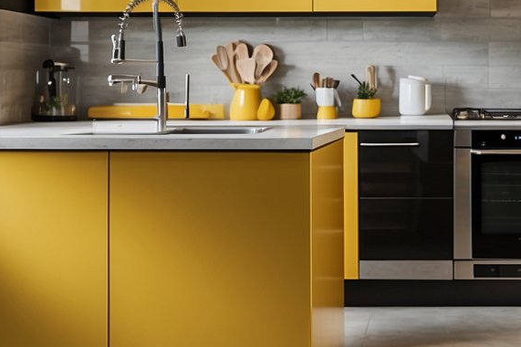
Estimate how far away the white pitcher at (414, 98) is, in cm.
433.6
